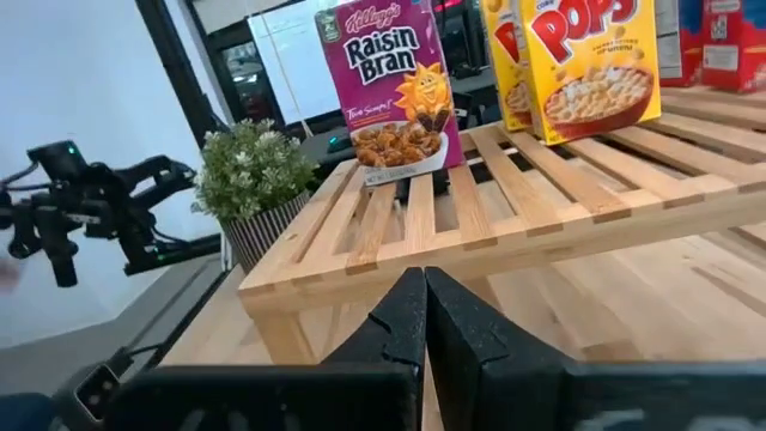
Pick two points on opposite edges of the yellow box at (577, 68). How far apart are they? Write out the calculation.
Physical size ≈ 7.5 cm
Endpoints: (528, 72), (657, 63)
Size in pixels = √((657 - 528)² + (72 - 63)²) = 129 px
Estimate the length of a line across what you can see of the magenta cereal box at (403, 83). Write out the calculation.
Physical size ≈ 7.1 cm
Endpoints: (341, 100), (446, 72)
Size in pixels = √((446 - 341)² + (100 - 72)²) = 109 px
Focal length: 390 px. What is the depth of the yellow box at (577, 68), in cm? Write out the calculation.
Distance from the camera = focal length · physical size / size in pixels = 390 · 7.5 / 129 = 22.7 cm
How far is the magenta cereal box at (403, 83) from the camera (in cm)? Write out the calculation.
Distance from the camera = focal length · physical size / size in pixels = 390 · 7.1 / 109 = 25.4 cm
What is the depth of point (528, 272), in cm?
42.9
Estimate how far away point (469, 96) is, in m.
1.061
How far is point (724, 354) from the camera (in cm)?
26.9
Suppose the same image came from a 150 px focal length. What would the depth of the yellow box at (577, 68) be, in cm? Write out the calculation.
Distance from the camera = focal length · physical size / size in pixels = 150 · 7.5 / 129 = 8.7 cm
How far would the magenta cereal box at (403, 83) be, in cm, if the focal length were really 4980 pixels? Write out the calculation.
Distance from the camera = focal length · physical size / size in pixels = 4980 · 7.1 / 109 = 324.4 cm
